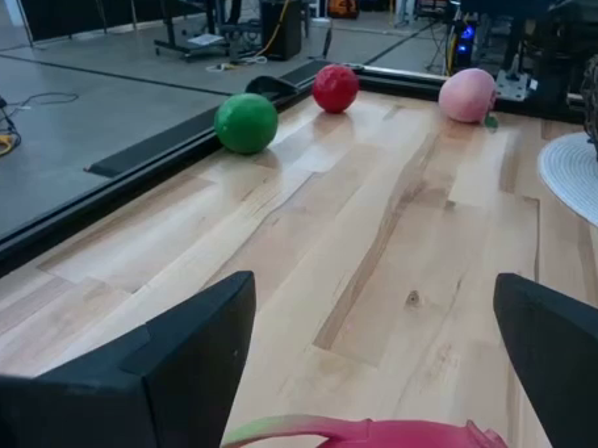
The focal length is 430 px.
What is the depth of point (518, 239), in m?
0.379
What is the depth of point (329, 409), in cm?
24.4
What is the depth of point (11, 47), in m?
3.616
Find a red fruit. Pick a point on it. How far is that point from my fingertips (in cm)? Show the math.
Where the fingertips would meet: at (378, 290), depth ≈ 11.0 cm
Red fruit: at (337, 80), depth ≈ 60.4 cm
Forward = object depth − fingertip depth = 60.4 − 11.0 = 49.4 cm
Right of the fingertips ≈ -1.3 cm
Down from the fingertips ≈ -21.0 cm
Straight-line distance = √(forward² + right² + down²) = √(49.4² + (-1.3)² + (-21.0)²) = 53.7 cm
